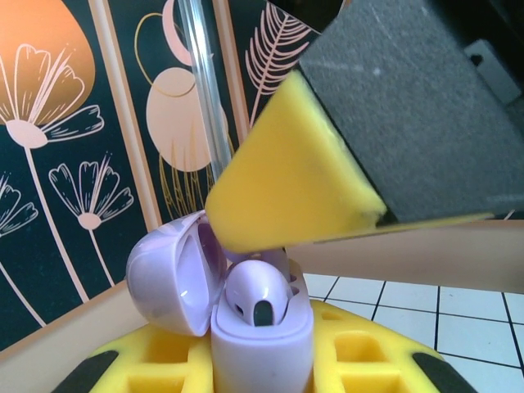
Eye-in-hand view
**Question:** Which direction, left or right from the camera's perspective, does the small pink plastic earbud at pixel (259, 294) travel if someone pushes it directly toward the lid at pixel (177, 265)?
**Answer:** Left.

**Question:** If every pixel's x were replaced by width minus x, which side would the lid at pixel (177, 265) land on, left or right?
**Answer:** Right.

